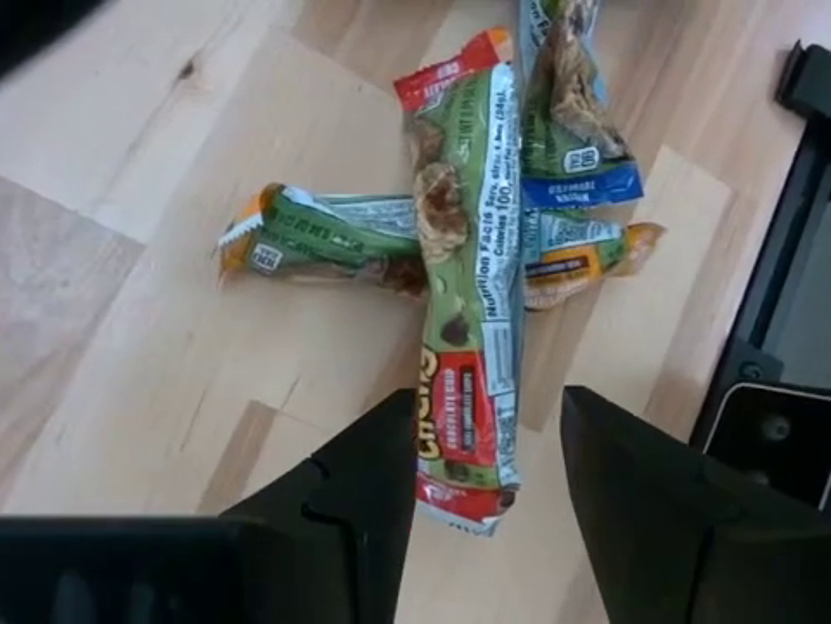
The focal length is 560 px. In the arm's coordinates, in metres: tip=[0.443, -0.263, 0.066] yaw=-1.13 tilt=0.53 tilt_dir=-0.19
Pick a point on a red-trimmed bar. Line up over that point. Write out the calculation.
Red-trimmed bar: at (466, 297)
Spot straight below the gripper: (439, 402)
Offset right in the picture: about 0.004 m
Offset up in the picture: about 0.027 m
Picture right, in the arm's axes = (cos(yaw), sin(yaw)) = (cos(-1.13), sin(-1.13)) = (0.427, -0.904)
Picture up, in the arm's axes = (-sin(yaw), cos(yaw)) = (0.904, 0.427)
Move = offset right * picture right + offset up * picture up = 0.004 * (0.427, -0.904) + 0.027 * (0.904, 0.427) = (0.026, 0.008) m
Target = tip + move = (0.443, -0.263) + (0.026, 0.008) = (0.469, -0.255) m
Distance to move = sqrt(0.026^2 + 0.008^2) = 0.027 m
Lined up to begin with (within 0.02 m)? 0.027 >= 0.02, so no
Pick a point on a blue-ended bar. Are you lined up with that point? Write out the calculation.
Blue-ended bar: at (580, 148)
Spot straight below the gripper: (439, 402)
Offset right in the picture: about 0.046 m
Offset up in the picture: about 0.074 m
Picture right, in the arm's axes = (cos(yaw), sin(yaw)) = (cos(-1.13), sin(-1.13)) = (0.427, -0.904)
Picture up, in the arm's axes = (-sin(yaw), cos(yaw)) = (0.904, 0.427)
Move = offset right * picture right + offset up * picture up = 0.046 * (0.427, -0.904) + 0.074 * (0.904, 0.427) = (0.087, -0.010) m
Target = tip + move = (0.443, -0.263) + (0.087, -0.010) = (0.530, -0.273) m
Distance to move = sqrt(0.087^2 + (-0.010)^2) = 0.088 m
Lined up (within 0.02 m)? 0.088 >= 0.02, so no
